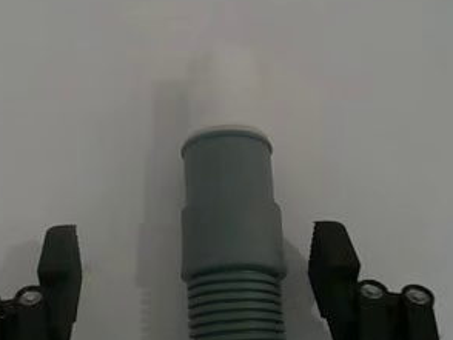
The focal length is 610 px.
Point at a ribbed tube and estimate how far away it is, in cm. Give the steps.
Position in the image: (234, 305)
Edges: (189, 325), (282, 320)
Size in the image = √((282 − 189)² + (325 − 320)²) = 93 px
Physical size ≈ 2.3 cm
Depth = focal length × physical size / size in the image = 610 × 2.3 / 93 = 15.1 cm
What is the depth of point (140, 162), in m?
0.191
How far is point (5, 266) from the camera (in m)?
0.181
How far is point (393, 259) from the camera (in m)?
0.172
